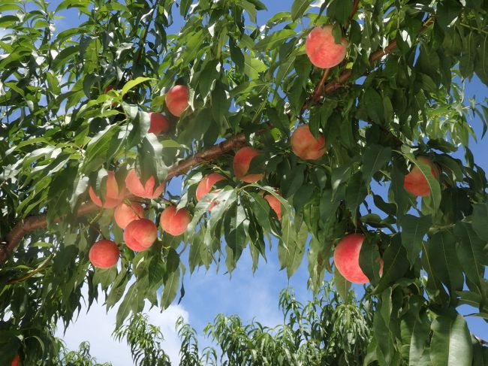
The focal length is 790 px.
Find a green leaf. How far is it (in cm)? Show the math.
Location: (471, 252)
Edges: (462, 222), (480, 290)
Size in pixels = sqrt((480 - 462)^2 + (290 - 222)^2) = 70 px
Physical size: about 11.5 cm
Distance = focal length * physical size / size in pixels = 790 * 11.5 / 70 = 129.8 cm
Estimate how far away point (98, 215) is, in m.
1.83
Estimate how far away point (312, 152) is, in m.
1.65
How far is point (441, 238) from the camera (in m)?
1.34
